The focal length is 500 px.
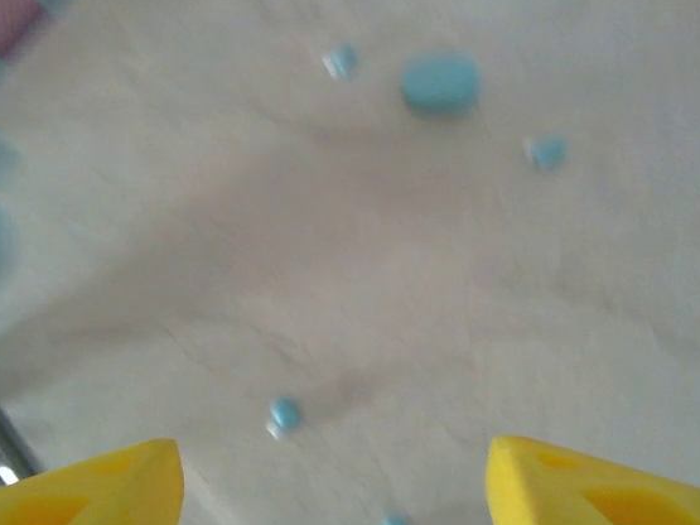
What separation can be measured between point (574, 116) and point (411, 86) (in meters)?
0.125

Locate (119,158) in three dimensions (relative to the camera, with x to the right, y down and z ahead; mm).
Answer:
(-229, -103, 482)

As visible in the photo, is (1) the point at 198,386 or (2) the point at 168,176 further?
(2) the point at 168,176

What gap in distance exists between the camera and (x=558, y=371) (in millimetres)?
326

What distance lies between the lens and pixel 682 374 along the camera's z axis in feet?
1.016

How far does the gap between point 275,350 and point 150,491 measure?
0.302 m

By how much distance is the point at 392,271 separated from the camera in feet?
1.232

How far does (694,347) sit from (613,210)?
0.335 feet

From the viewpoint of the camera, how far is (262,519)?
334 millimetres

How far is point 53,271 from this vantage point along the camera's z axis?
453 mm

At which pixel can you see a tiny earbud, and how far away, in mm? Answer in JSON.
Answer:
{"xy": [284, 414], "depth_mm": 349}

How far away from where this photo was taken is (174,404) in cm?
37.9

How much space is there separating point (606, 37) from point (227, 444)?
1.408 feet

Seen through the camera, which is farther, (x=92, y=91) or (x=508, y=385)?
(x=92, y=91)

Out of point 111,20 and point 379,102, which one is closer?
point 379,102

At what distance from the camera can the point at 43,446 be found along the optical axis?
1.289 feet

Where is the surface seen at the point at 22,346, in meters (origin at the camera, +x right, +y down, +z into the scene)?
(-0.299, 0.077, 0.432)

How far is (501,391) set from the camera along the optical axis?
1.080 feet
